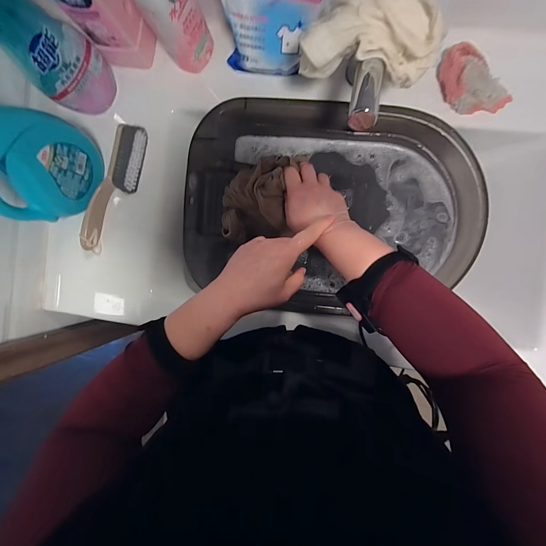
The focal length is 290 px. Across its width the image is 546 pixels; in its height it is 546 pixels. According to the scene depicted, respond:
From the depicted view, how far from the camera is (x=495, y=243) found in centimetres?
49.6

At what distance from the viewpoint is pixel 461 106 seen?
412mm

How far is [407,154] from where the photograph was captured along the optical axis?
48.3 centimetres

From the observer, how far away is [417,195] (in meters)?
0.48

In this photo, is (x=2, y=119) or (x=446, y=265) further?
(x=446, y=265)

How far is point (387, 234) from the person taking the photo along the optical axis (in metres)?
0.50

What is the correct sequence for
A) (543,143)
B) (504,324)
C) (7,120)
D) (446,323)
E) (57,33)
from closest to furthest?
(446,323) → (7,120) → (57,33) → (543,143) → (504,324)

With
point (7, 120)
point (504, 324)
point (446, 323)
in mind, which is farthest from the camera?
point (504, 324)

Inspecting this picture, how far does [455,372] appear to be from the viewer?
0.26 m

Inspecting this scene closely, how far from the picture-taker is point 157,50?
1.574 ft

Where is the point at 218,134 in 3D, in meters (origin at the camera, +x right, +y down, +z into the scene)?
(-0.088, -0.226, 0.465)

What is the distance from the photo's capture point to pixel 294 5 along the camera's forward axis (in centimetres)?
36.2

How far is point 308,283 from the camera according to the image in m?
0.51

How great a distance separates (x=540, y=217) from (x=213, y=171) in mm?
515

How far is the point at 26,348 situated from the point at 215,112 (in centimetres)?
51.2

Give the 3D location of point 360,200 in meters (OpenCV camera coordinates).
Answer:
(0.156, -0.128, 0.509)

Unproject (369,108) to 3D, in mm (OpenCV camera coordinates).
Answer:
(99, -169, 294)

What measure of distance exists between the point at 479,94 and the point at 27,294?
76.6cm

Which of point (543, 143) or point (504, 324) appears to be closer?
point (543, 143)

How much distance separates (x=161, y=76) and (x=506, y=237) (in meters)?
0.65

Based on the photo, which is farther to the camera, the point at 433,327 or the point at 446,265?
the point at 446,265

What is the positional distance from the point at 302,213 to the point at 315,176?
0.07 meters

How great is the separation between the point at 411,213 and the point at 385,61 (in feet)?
0.82
